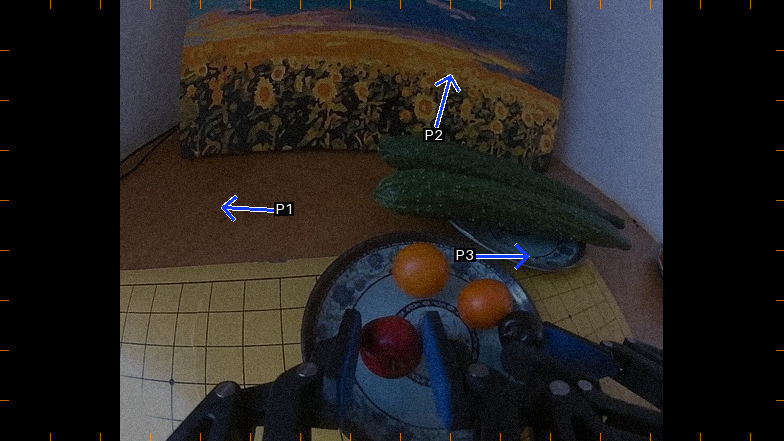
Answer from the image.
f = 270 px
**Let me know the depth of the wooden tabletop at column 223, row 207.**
0.20 m

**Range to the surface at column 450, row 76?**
0.28 m

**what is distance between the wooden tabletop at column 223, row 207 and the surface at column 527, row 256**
0.26 m

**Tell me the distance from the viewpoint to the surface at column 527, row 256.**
0.21 m

